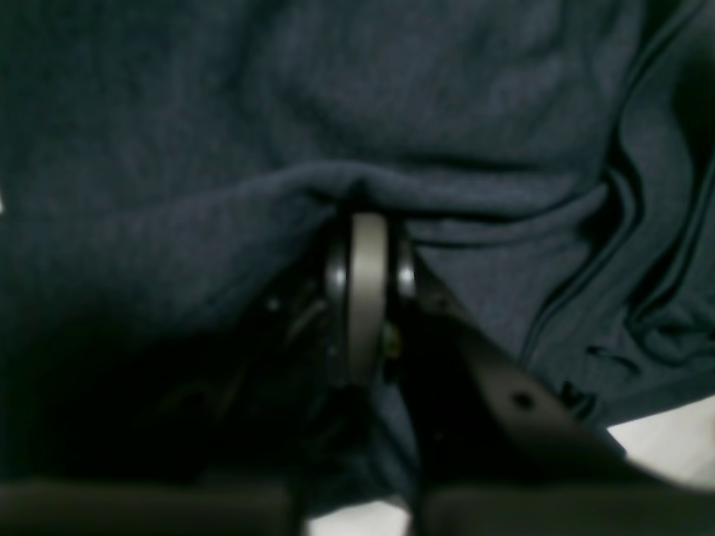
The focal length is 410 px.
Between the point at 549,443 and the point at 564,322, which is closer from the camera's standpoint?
the point at 549,443

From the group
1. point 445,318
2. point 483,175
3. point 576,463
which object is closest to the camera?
point 576,463

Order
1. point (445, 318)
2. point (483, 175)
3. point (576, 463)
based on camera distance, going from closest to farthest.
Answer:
point (576, 463) → point (445, 318) → point (483, 175)

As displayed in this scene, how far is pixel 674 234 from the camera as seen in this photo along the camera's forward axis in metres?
0.14

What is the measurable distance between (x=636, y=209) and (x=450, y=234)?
0.07m

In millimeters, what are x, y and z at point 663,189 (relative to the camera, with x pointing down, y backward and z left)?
(-26, -133, -102)

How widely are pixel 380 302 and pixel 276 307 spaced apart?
24mm

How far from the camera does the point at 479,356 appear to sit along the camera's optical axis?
71mm

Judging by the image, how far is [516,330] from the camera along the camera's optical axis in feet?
0.44

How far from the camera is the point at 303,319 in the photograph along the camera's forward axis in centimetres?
8.7

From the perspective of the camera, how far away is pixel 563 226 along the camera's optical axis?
13.1cm

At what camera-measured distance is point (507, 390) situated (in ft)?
0.21

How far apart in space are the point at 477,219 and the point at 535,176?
0.02 m

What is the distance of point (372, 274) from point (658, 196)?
0.348 ft

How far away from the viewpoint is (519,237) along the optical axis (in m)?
0.13

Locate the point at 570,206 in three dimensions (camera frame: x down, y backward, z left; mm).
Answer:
(-20, -129, -68)

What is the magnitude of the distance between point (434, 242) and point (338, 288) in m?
0.04

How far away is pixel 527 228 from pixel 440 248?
29mm

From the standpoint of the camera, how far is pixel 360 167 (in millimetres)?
106

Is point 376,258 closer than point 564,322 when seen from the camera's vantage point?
Yes

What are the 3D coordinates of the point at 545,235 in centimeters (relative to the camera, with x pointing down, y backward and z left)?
(-1.0, -13.1, -6.1)

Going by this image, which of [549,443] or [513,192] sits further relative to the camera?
[513,192]

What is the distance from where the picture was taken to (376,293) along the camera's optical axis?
9.5cm
